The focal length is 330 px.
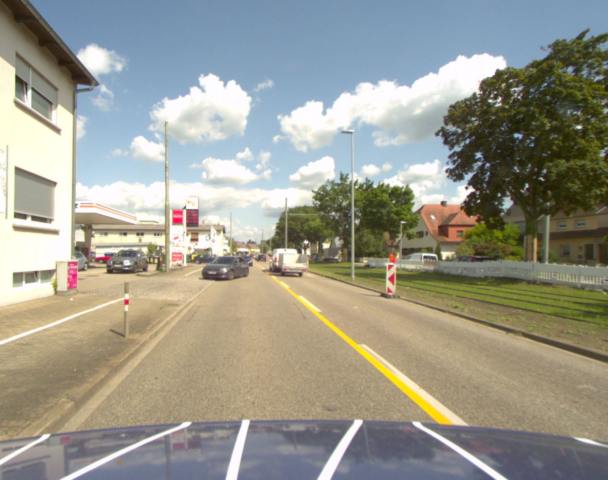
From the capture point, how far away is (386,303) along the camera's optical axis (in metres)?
11.9

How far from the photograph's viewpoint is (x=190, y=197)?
33.8 metres

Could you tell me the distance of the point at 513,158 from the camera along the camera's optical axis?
2147 centimetres

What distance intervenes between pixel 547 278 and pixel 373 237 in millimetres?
50367

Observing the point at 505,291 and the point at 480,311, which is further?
the point at 505,291

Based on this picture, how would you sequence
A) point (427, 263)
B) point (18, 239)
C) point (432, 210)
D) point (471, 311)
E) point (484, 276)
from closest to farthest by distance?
point (18, 239) < point (471, 311) < point (484, 276) < point (427, 263) < point (432, 210)

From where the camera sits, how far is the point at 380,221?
3727 centimetres

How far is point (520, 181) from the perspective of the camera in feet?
67.9

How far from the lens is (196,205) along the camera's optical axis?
33853 millimetres

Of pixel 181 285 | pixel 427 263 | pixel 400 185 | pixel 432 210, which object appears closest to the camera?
pixel 181 285

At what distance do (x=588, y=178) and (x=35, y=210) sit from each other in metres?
22.1

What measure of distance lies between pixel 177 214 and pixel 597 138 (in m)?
31.2

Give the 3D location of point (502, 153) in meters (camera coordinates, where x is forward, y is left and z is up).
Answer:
(21.30, -10.80, 4.79)

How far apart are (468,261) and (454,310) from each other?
15.7 meters

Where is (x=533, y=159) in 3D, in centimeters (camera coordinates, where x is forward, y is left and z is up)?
(2161, -1251, 444)

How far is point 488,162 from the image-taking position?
23.3 meters

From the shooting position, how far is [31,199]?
8183 millimetres

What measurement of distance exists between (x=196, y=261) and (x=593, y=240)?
140ft

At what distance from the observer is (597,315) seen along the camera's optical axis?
1074cm

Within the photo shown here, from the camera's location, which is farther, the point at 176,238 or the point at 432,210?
the point at 432,210

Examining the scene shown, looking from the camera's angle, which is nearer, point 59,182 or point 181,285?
point 59,182

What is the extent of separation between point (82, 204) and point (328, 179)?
3797 cm

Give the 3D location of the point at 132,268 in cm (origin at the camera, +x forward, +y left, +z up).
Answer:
(2036, 1145, -186)
